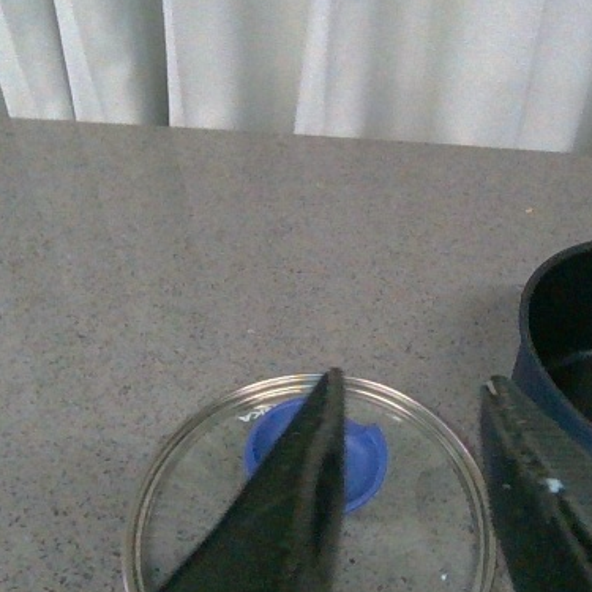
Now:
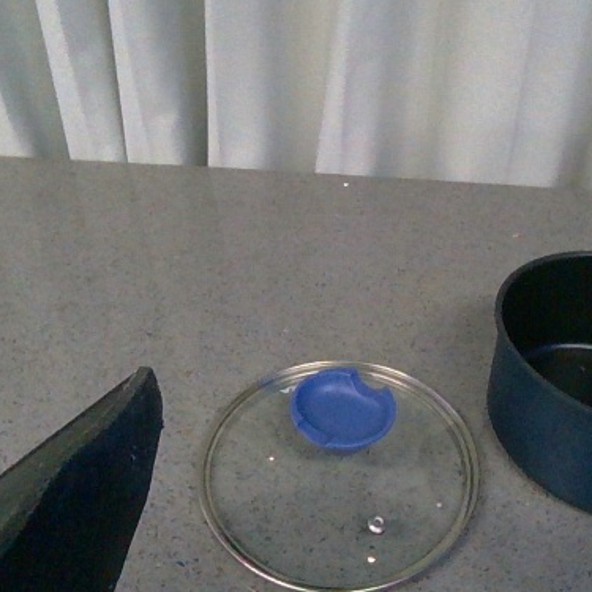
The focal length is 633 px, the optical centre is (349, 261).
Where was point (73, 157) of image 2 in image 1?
[12, 114]
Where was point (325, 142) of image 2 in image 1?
[306, 98]
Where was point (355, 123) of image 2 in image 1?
[341, 77]
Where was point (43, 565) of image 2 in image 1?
on the gripper
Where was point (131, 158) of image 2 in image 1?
[80, 116]
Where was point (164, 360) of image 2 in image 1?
[97, 371]
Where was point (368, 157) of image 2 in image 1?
[356, 115]
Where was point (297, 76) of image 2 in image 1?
[272, 19]
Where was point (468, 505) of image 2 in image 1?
[482, 579]
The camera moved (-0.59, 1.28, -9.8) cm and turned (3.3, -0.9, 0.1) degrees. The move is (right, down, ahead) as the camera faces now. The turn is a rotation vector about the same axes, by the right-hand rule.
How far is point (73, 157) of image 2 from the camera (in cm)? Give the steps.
Match in image 1: (12, 114)
Lens distortion: small
Without the rotation = (12, 114) rotated by (-3.3, 0.9, -0.1) degrees = (28, 154)
Disparity in x = 28 − 73 = -45 px
Pixels from centre = 28 − 349 = -321 px
Depth = (focal length × move right − pixels from centre × move ahead) ÷ disparity = (633 × (-0.59) − (-321) × (-9.8)) ÷ (-45) = (-373.47 − 3145.8) ÷ (-45) = -3519.27 ÷ (-45) = 78.2 cm
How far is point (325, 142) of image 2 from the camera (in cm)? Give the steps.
Match in image 1: (306, 98)
Lens distortion: small
Without the rotation = (306, 98) rotated by (-3.3, 0.9, -0.1) degrees = (316, 137)
Disparity in x = 316 − 325 = -9 px, too small to triangulate
Depth by eye ≈ 72.0 cm
